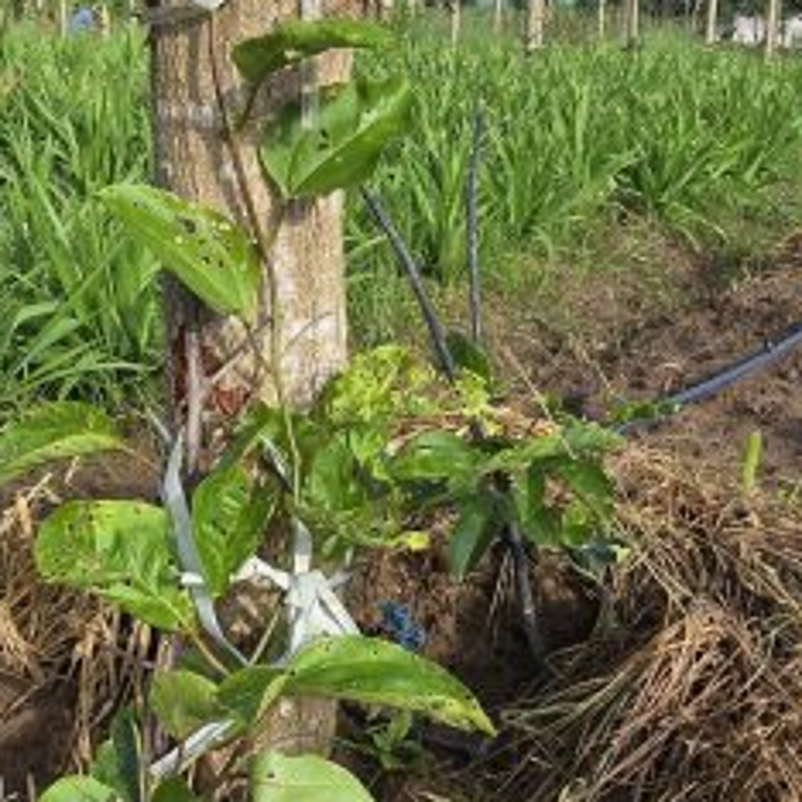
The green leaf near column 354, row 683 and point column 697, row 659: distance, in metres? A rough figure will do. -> ~0.29 m
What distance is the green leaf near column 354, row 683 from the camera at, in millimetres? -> ~846 mm
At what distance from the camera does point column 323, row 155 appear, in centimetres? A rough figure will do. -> ~94 cm
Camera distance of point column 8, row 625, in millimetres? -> ~1124 mm
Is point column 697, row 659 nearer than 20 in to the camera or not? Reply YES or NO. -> NO
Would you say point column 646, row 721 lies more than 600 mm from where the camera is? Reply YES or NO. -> YES
